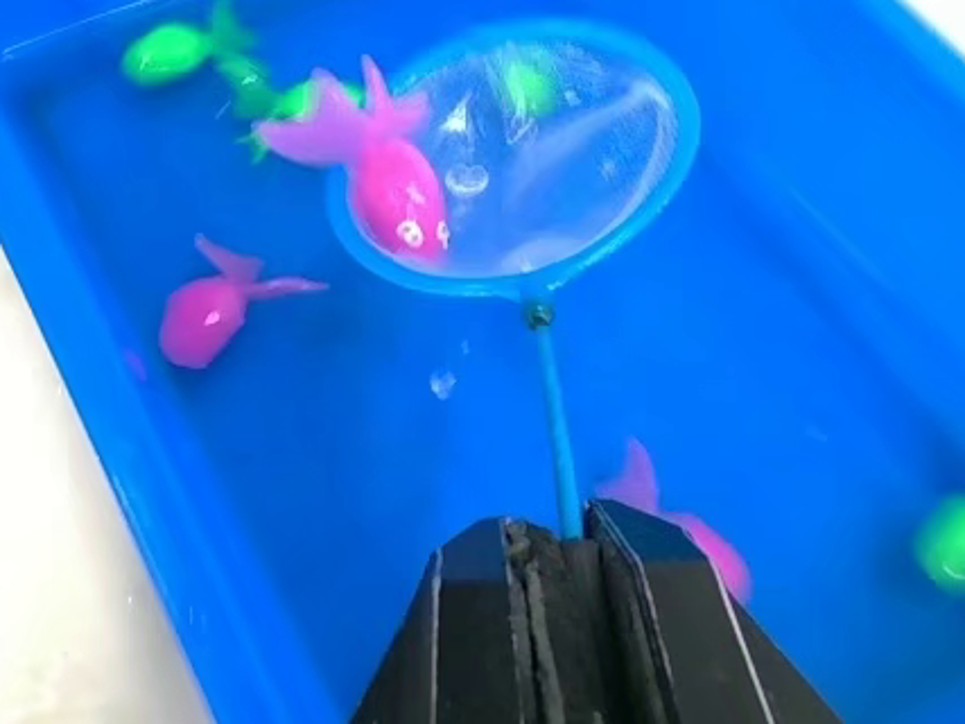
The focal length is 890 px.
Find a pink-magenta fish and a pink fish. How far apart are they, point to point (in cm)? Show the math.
Pink-magenta fish: at (629, 483), depth ≈ 19.8 cm
Pink fish: at (394, 182), depth ≈ 18.5 cm
Offset across the image ≈ 8.1 cm
Depth offset = 19.8 − 18.5 = 1.3 cm
Total distance = √(offset across the image² + depth offset²) = √(8.1² + 1.3²) = 8.2 cm
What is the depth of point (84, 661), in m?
0.187
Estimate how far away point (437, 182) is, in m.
0.186
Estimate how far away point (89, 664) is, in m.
0.187
